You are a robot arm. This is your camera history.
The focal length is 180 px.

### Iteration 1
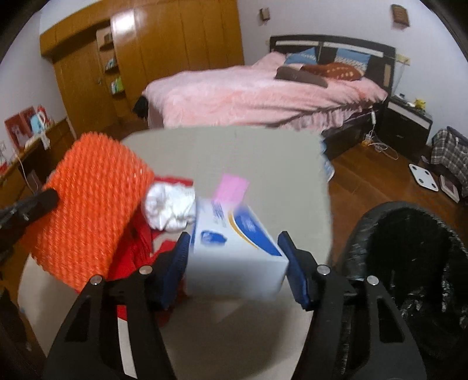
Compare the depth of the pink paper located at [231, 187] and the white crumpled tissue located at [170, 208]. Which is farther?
The pink paper.
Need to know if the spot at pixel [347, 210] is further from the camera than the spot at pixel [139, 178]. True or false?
True.
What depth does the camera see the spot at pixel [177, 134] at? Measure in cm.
43.3 centimeters.
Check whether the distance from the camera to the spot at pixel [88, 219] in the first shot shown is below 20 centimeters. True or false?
True.
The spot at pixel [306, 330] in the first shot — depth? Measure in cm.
11.3 centimeters.

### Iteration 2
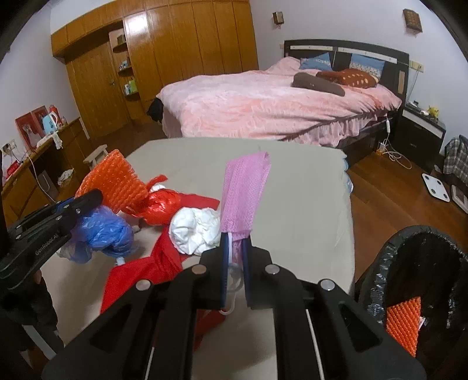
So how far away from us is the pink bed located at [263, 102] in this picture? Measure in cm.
64.7 centimeters.
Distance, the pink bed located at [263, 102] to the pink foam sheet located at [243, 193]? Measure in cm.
64.3 centimeters.
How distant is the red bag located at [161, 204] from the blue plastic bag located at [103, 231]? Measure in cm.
8.6 centimeters.

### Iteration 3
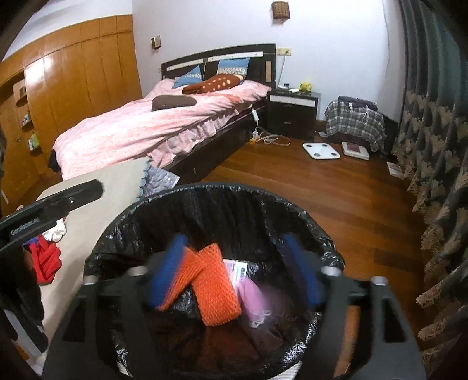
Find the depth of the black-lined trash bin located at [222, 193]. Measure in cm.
33.3 centimeters.
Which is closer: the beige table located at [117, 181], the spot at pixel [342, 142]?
The beige table located at [117, 181].

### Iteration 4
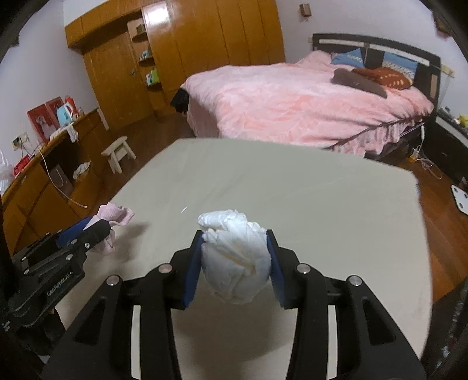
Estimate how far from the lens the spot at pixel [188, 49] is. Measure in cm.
206.4 centimeters.
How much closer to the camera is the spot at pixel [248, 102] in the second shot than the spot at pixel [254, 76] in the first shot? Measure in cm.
45.7 centimeters.
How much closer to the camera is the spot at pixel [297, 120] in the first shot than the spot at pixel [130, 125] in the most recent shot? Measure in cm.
215.3 centimeters.
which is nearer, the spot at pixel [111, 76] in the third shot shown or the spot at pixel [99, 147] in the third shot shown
The spot at pixel [99, 147] in the third shot shown.
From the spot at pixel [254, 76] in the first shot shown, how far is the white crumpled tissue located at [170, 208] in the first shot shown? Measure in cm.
126.3 centimeters.
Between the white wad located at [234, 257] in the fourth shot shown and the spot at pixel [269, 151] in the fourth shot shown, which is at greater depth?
The spot at pixel [269, 151] in the fourth shot shown.
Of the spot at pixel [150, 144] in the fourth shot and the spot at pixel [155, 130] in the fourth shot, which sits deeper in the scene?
The spot at pixel [155, 130] in the fourth shot.
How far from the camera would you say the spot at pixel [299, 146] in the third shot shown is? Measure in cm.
154.0 centimeters.
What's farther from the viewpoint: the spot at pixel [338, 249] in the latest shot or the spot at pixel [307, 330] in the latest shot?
The spot at pixel [338, 249] in the latest shot.
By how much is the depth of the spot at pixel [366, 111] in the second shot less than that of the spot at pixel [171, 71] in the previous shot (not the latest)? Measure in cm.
142.7 centimeters.
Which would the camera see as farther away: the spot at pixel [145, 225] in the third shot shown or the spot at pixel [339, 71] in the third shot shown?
The spot at pixel [339, 71] in the third shot shown.
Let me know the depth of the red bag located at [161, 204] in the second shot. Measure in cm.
21.3 centimeters.
